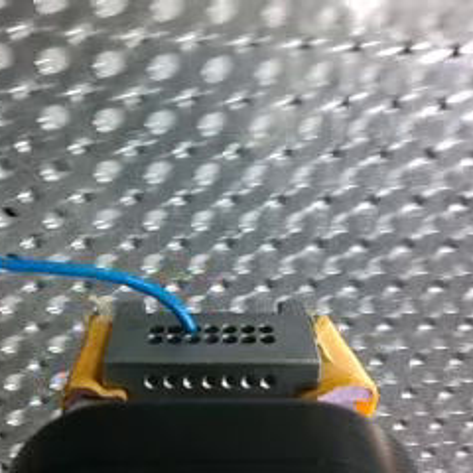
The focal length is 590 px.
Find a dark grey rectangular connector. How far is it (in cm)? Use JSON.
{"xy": [249, 355], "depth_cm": 11.3}
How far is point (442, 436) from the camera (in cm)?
31.3
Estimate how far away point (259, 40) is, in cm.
21.9
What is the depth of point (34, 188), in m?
0.235
